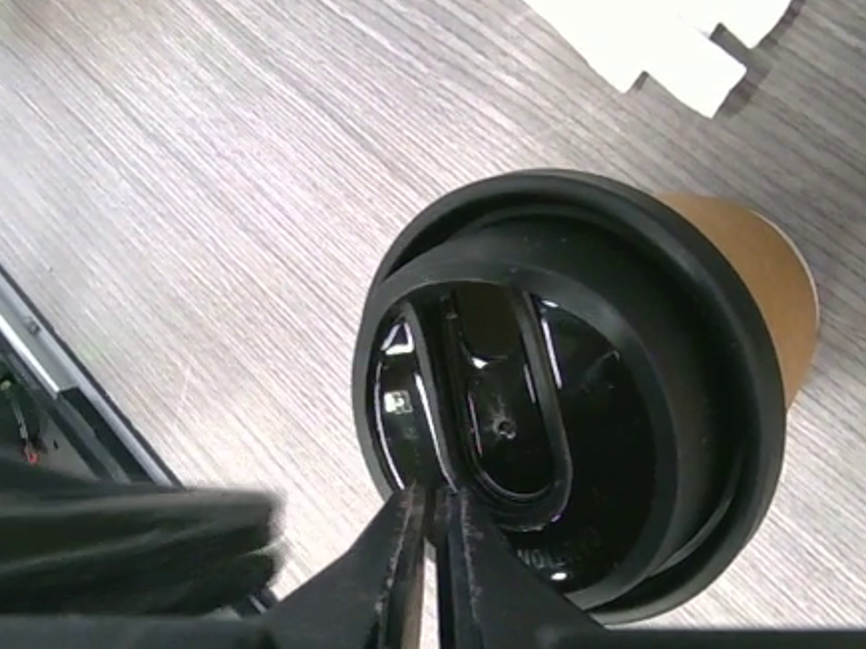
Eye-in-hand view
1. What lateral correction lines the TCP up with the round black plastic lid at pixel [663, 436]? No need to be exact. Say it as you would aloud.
right thirty-five millimetres
